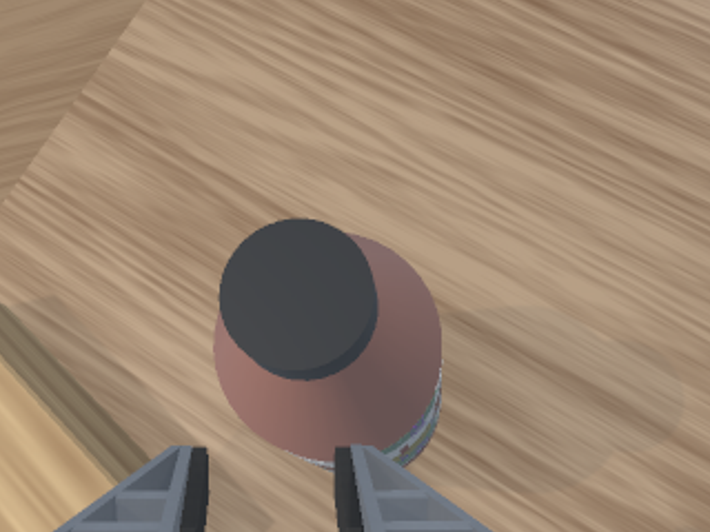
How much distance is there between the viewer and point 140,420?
1.091ft

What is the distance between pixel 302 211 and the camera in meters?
0.349

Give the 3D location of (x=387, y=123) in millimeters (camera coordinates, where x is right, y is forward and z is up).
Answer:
(12, 356, 55)

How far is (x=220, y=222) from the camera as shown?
0.351m

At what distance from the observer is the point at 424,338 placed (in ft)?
0.691

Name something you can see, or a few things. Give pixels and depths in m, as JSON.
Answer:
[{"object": "bottle", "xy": [316, 331], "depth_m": 0.172}]

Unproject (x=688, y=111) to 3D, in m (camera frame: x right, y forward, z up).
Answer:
(0.121, 0.347, 0.056)

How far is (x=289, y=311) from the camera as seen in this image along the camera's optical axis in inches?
6.81

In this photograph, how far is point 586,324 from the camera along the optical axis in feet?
1.079

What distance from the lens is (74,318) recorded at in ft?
1.133

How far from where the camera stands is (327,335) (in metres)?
0.171
